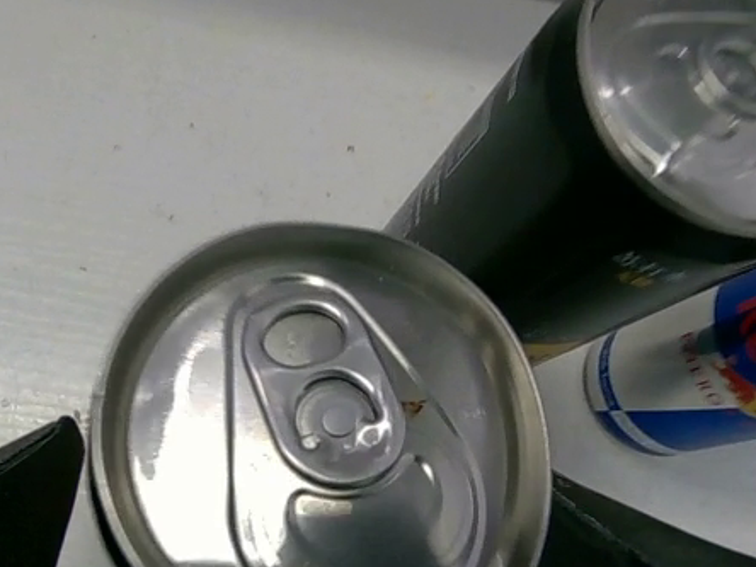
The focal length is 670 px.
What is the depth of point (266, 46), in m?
0.27
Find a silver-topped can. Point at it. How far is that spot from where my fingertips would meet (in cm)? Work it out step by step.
Where the fingertips would meet: at (267, 441), depth: about 14.9 cm
Silver-topped can: at (320, 455), depth: about 7.5 cm
Ahead = object depth - fingertip depth = 7.5 - 14.9 = -7.4 cm
Right of the fingertips: about 0.9 cm
Down from the fingertips: about -0.7 cm
Distance = sqrt(ahead^2 + right^2 + down^2) = sqrt((-7.4)^2 + 0.9^2 + (-0.7)^2) = 7.5 cm
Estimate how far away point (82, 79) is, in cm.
24.6
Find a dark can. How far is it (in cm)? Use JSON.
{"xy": [654, 152], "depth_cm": 9.8}
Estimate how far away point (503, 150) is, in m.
0.12
